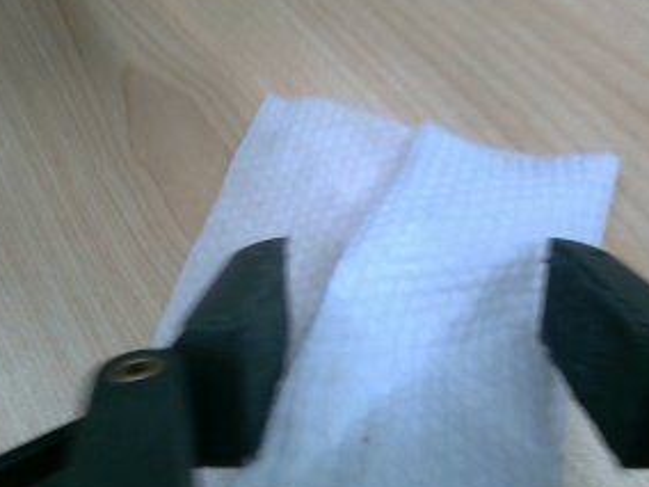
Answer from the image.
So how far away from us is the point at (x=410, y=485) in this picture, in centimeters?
About 8.8 cm.
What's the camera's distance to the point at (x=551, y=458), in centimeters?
About 9.1 cm.
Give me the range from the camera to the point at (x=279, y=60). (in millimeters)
About 156 mm.
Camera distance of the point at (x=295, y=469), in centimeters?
About 9.2 cm.
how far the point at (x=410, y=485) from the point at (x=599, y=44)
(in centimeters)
About 14.0 cm.
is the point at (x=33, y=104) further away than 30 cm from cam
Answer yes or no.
No.
